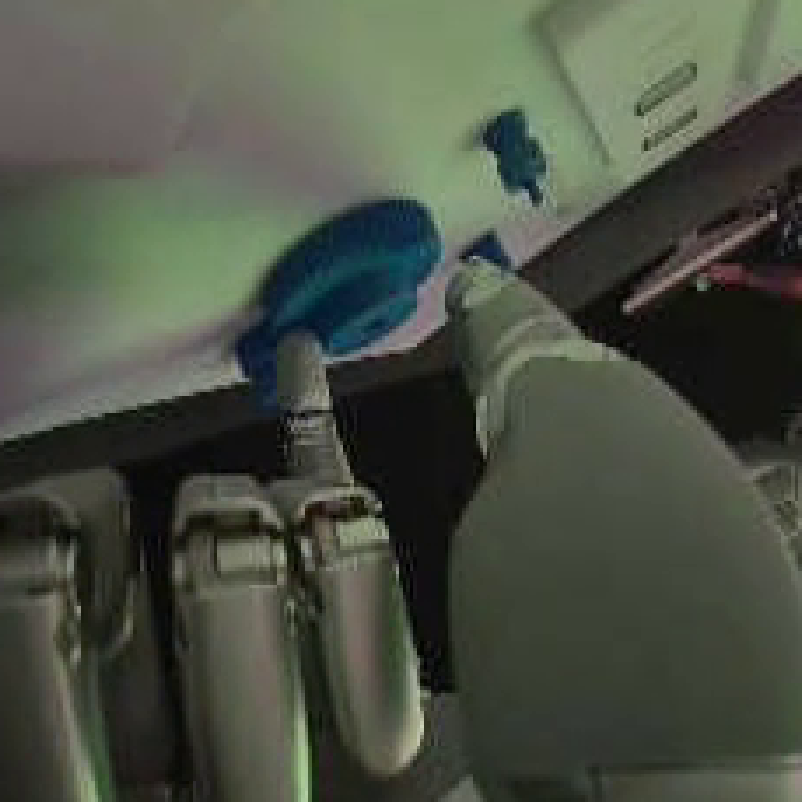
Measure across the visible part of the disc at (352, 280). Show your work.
Real size ≈ 7.8 cm
Edges: (236, 345), (441, 231)
Size in the image = √((441 − 236)² + (345 − 231)²) = 235 px
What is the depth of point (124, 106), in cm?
5.5
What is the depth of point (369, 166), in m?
0.111
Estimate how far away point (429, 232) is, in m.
0.142
